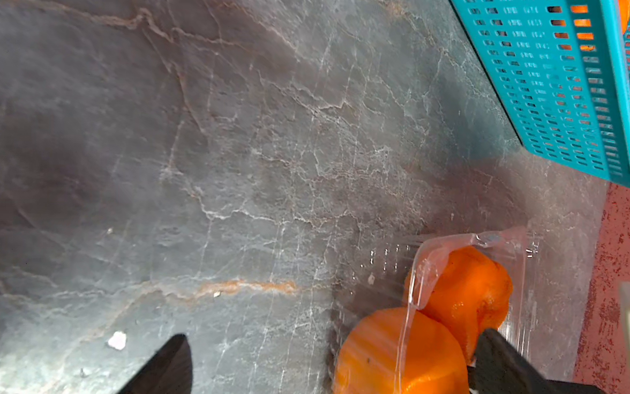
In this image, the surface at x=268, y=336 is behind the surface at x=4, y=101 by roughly 80 millimeters.
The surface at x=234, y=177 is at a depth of 162 millimeters.
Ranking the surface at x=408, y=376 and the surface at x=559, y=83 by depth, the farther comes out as the surface at x=559, y=83.
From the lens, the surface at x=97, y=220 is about 131 millimeters away.
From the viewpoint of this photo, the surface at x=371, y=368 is 195 millimeters away.
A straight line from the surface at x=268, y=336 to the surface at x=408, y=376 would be 70 millimeters long.
